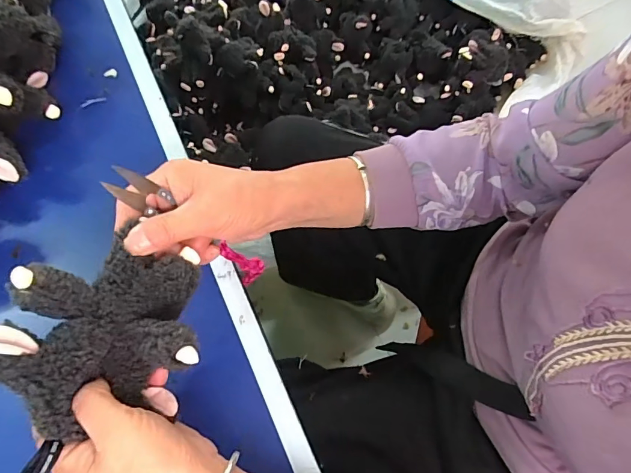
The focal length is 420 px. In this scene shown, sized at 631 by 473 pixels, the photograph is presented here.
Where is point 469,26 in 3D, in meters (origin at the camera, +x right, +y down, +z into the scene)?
(0.372, -0.505, 1.037)

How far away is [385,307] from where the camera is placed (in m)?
0.852

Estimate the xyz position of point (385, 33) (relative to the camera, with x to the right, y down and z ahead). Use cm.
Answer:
(17.6, -50.8, 108.5)

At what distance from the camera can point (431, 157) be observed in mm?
378

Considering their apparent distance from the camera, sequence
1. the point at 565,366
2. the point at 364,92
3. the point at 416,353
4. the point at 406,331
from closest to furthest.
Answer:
the point at 565,366, the point at 416,353, the point at 406,331, the point at 364,92

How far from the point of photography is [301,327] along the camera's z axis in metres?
0.941

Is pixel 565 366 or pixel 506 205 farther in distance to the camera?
pixel 506 205

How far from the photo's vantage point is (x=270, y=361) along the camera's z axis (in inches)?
14.19

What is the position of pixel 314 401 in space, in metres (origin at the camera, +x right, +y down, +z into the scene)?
(-0.001, 0.175, 0.436)

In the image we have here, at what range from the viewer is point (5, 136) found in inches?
16.49

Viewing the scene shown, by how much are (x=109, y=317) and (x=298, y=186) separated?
169 mm

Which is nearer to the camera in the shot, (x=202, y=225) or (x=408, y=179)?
(x=202, y=225)

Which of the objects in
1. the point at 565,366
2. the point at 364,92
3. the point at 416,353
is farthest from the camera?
the point at 364,92

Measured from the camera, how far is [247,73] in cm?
97.0

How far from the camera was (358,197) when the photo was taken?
371mm

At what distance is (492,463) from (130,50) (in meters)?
0.587

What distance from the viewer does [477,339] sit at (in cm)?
42.0

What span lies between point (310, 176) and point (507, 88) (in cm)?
87.3

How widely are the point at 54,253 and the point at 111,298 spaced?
0.183 meters

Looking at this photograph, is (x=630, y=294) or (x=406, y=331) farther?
(x=406, y=331)

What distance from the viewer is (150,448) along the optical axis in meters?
0.250

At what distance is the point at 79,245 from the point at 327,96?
2.513 feet

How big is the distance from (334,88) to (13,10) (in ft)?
2.436
